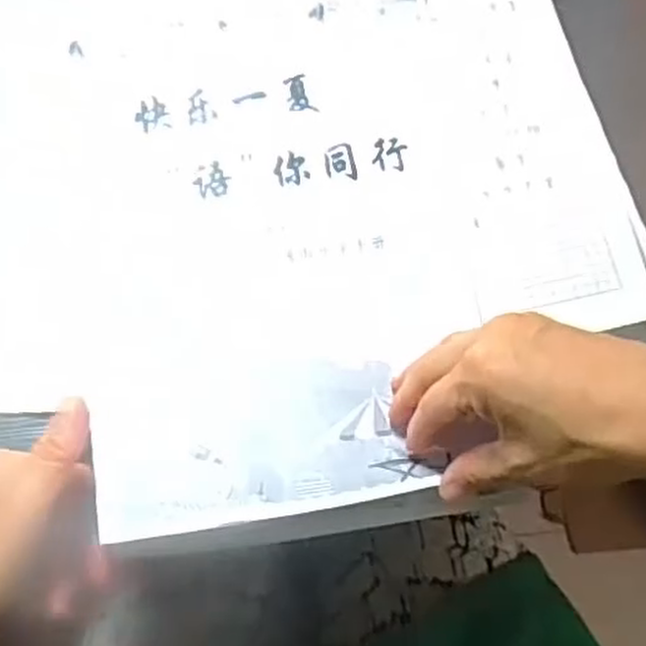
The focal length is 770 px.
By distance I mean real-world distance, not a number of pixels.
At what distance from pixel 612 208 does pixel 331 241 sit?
15.2 cm

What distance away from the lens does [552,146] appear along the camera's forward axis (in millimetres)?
438

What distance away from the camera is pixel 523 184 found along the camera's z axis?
43.1 cm

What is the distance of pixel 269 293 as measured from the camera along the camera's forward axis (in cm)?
41.0

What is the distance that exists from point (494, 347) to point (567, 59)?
0.727 ft

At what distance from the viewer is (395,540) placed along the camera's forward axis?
1.691 ft

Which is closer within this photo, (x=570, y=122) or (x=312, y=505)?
(x=312, y=505)

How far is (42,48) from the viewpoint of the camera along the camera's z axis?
424mm

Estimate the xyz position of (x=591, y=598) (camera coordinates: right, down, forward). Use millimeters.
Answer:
(365, 377, 1086)

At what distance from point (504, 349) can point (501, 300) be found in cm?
10.8

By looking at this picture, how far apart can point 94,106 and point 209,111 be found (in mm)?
64

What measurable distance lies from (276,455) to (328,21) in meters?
0.248

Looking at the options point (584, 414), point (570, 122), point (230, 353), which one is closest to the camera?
point (584, 414)

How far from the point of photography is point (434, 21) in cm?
44.6

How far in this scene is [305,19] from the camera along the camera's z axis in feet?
1.444

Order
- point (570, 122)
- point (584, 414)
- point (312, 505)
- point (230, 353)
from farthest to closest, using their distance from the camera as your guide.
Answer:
point (570, 122)
point (230, 353)
point (312, 505)
point (584, 414)

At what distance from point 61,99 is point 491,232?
247 mm

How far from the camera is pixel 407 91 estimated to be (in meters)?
0.437

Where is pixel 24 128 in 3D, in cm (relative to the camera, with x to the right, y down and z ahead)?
(-16.4, -10.7, 41.2)

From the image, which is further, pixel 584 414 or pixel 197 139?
pixel 197 139

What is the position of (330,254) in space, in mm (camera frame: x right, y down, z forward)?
(4, -37, 415)

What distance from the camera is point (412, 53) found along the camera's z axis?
1.449 feet

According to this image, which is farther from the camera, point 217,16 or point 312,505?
point 217,16
